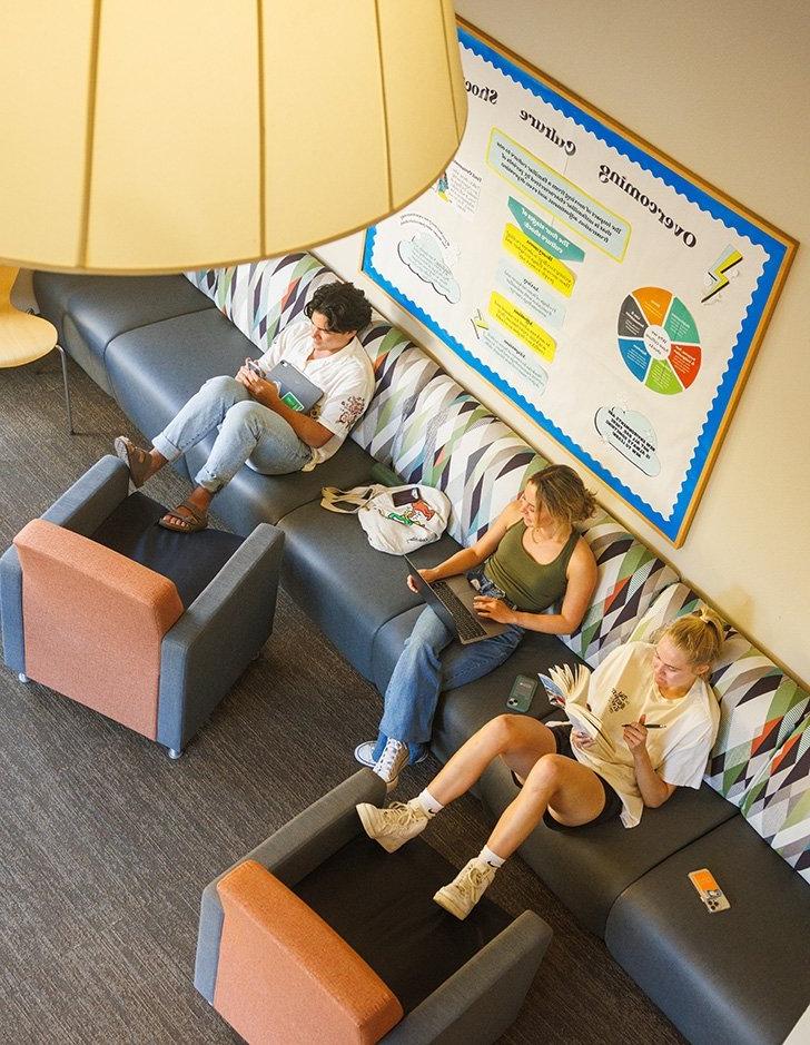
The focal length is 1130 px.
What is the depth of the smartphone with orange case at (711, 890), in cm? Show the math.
Edge pixels: (696, 870), (721, 912)
True size ≈ 14.3 cm
Size in the image = sqrt((721 - 696)^2 + (912 - 870)^2) = 49 px
Depth = focal length * true size / size in the image = 1130 * 14.3 / 49 = 329.8 cm
